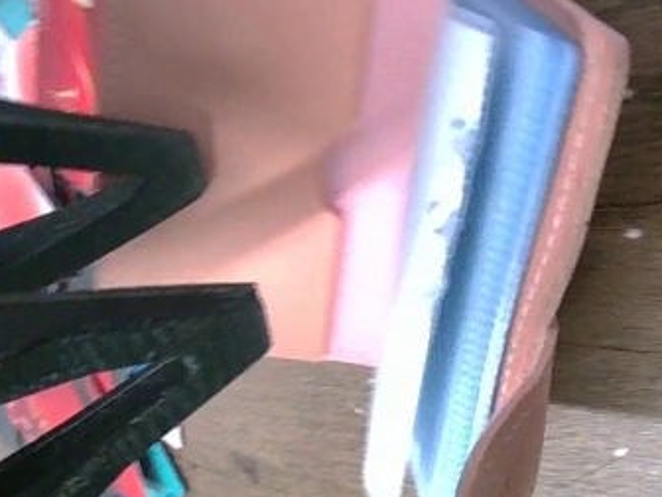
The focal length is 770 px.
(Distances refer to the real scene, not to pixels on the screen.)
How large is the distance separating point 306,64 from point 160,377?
0.246ft

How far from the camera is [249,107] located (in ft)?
0.585

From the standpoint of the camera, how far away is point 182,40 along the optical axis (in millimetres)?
176

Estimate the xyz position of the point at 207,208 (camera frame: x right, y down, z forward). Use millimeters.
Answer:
(-28, -9, 189)

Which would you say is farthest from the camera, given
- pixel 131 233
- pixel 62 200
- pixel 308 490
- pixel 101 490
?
pixel 62 200

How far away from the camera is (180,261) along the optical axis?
0.642 feet

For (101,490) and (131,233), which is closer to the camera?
(101,490)

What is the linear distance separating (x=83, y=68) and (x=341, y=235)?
15.2 centimetres

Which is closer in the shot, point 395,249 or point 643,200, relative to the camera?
point 643,200

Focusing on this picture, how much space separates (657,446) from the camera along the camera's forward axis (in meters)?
0.152

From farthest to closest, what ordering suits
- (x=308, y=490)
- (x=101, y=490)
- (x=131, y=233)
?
(x=308, y=490), (x=131, y=233), (x=101, y=490)

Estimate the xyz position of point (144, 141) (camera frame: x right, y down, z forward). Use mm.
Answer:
(-39, -23, 172)

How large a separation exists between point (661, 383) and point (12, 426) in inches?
16.84

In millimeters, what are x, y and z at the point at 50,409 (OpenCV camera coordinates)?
(-134, 78, 391)

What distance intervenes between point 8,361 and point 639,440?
0.121 m

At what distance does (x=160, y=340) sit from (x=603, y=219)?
0.289 ft

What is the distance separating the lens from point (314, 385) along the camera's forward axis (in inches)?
9.57

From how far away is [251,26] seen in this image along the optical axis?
0.565ft

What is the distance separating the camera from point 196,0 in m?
0.172

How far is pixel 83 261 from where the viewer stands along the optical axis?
188 mm

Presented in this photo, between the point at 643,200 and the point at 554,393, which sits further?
the point at 554,393

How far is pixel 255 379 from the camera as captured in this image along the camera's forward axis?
0.884 feet

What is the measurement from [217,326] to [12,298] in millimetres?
32
